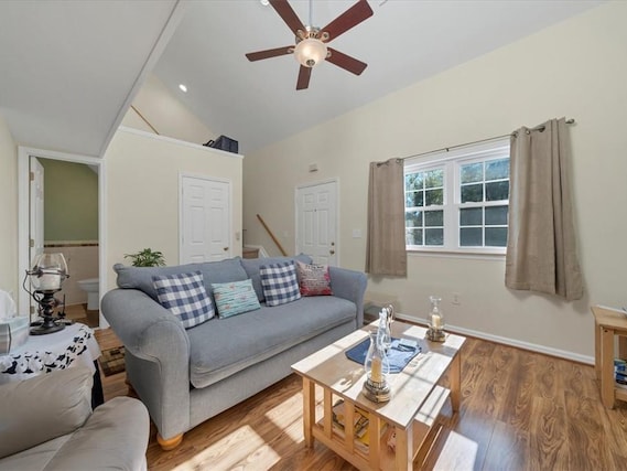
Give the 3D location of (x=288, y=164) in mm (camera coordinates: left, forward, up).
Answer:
(487, 4729, 1303)

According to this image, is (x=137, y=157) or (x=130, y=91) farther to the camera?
(x=137, y=157)

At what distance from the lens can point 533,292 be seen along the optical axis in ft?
8.26

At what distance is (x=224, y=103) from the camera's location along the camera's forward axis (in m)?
4.56

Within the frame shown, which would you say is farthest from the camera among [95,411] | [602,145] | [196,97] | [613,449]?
[196,97]

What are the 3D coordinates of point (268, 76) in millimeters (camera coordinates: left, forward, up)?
(681, 3762, 2340)

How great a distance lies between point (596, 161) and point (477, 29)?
1600 mm

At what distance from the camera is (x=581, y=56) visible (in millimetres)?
2302

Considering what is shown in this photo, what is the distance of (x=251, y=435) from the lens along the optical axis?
4.55 ft

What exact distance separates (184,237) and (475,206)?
372cm

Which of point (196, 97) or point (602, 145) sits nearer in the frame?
point (602, 145)

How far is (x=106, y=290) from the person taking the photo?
9.69 feet

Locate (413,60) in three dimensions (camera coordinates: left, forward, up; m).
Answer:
(-1.12, 2.99, 1.99)

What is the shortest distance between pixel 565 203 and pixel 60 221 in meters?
6.43

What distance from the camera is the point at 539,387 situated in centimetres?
193

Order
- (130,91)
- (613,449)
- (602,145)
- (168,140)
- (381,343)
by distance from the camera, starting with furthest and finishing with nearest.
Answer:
(168,140) → (602,145) → (130,91) → (613,449) → (381,343)

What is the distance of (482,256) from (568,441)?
168 cm

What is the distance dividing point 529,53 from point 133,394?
432 cm

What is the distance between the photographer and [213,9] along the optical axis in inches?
122

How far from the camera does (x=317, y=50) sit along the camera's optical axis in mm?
1789

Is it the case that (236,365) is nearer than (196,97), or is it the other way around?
(236,365)

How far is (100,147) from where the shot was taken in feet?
8.75

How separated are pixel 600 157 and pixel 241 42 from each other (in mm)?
3965
